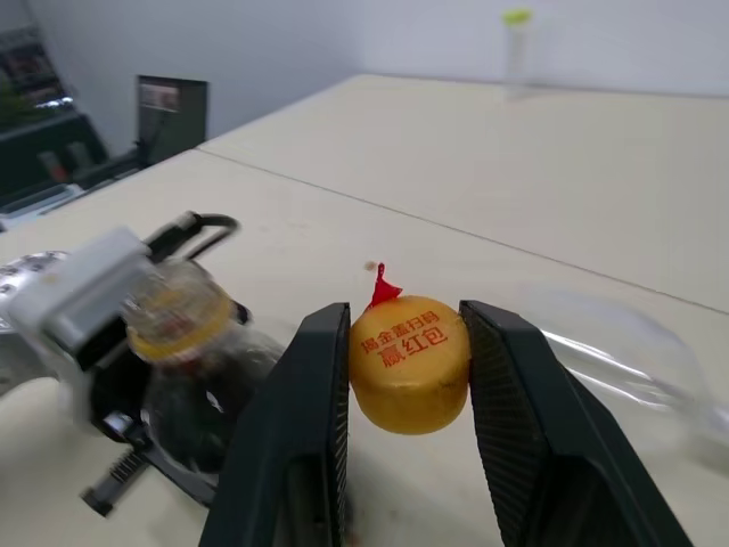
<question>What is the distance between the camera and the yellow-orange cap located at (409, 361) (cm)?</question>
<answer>That's 8.6 cm.</answer>
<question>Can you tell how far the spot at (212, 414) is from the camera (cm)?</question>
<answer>Looks like 14.0 cm.</answer>
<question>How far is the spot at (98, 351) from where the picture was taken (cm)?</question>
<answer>The spot at (98, 351) sits about 15.5 cm away.</answer>
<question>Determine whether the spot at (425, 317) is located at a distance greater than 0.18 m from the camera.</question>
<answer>Nope</answer>
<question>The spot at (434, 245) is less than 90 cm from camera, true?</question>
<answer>Yep</answer>
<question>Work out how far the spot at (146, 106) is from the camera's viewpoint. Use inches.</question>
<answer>Estimated at 43.3 in.</answer>
